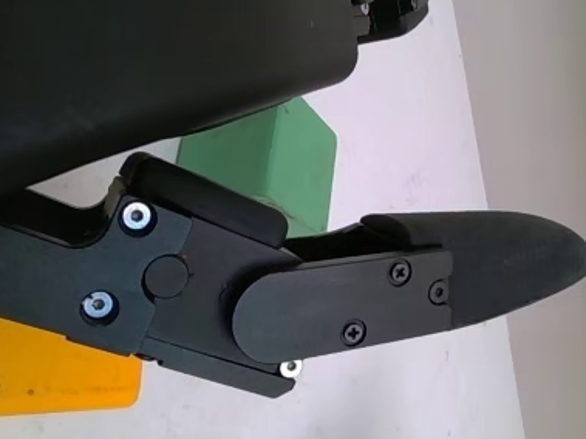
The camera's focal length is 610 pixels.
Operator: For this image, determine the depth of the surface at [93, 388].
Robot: Depth: 13.5 centimeters.
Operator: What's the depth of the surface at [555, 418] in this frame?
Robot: About 62.2 centimeters from the camera.
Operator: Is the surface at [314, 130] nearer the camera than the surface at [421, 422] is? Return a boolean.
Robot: true
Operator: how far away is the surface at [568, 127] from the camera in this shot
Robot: 51.7 centimeters, roughly.
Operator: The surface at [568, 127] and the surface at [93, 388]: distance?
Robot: About 49.0 centimeters apart.
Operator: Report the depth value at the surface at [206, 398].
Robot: That's 23.9 centimeters.
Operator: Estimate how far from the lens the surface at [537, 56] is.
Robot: Roughly 51.0 centimeters from the viewpoint.
